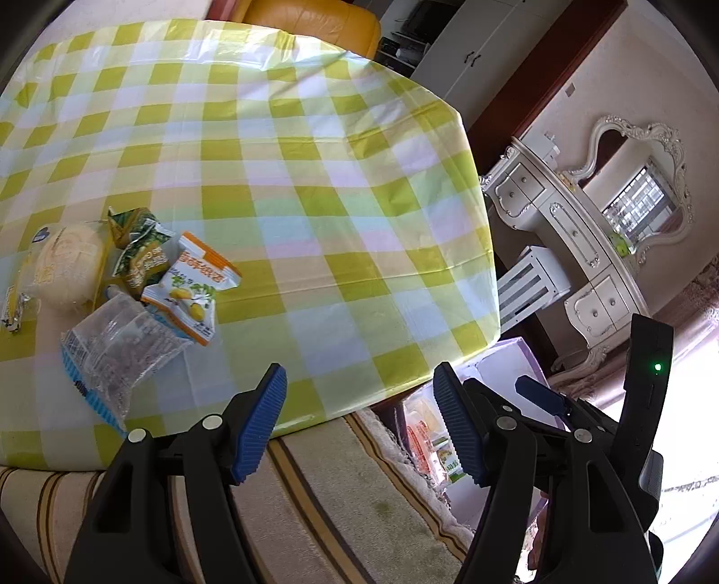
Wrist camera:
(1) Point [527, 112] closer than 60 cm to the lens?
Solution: No.
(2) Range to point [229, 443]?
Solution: Roughly 6.4 cm.
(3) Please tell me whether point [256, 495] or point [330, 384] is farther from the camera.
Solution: Point [330, 384].
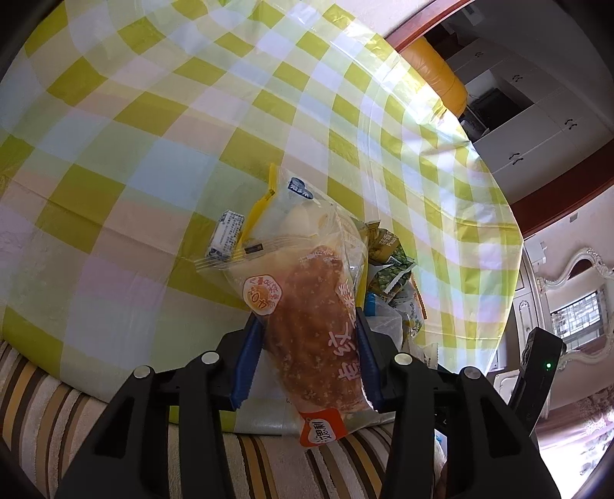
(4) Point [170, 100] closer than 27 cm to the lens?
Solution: Yes.
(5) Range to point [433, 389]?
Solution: Roughly 5.8 cm.
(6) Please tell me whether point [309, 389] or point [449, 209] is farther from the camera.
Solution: Point [449, 209].
